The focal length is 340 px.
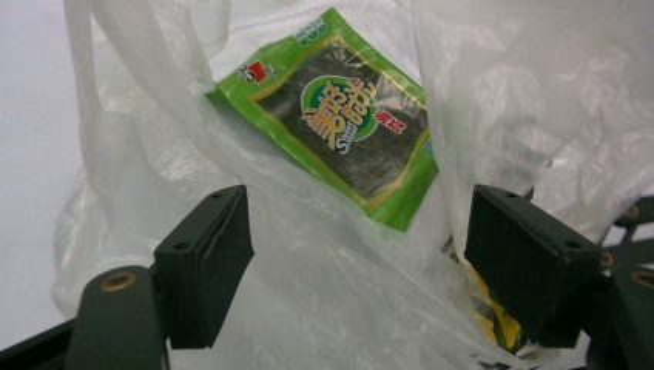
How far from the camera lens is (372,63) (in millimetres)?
228

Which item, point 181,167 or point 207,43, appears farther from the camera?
point 207,43

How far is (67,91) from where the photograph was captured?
0.191m

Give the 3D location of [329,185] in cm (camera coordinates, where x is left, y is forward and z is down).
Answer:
(-0.2, 18.4, 0.1)

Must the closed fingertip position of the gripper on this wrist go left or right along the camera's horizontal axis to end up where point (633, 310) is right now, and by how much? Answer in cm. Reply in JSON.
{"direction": "right", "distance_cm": 3.8}

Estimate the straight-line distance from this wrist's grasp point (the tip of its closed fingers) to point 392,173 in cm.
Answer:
8.9

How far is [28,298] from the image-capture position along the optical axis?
0.493 feet

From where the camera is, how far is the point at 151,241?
17.1 cm

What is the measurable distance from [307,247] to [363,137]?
74 mm

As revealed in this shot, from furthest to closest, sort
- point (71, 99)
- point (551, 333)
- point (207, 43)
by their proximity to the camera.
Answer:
point (207, 43), point (71, 99), point (551, 333)

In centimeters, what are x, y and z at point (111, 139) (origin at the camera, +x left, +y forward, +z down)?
(12.0, 18.7, -2.5)

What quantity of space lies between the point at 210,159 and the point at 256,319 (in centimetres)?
9.2

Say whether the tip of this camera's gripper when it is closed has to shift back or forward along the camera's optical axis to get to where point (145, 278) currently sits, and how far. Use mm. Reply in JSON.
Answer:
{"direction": "back", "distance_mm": 48}

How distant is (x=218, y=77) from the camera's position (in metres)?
0.219

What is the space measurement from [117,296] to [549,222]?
0.089m

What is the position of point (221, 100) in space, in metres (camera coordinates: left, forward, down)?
(0.062, 0.197, -0.049)

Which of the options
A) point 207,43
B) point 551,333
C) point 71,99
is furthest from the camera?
point 207,43

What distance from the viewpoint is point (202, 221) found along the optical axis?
0.254ft

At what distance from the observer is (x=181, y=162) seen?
0.190 m

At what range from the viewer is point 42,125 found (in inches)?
7.11

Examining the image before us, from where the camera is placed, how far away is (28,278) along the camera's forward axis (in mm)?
153

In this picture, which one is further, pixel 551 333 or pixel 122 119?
pixel 122 119

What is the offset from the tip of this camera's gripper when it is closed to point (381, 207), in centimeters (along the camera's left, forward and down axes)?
(-2.1, 7.4, 0.6)

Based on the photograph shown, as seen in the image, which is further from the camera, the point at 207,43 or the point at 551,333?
the point at 207,43

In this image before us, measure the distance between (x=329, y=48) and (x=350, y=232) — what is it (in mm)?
125

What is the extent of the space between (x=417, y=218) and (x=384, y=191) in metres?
0.032

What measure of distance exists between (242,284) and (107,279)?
10.7 cm
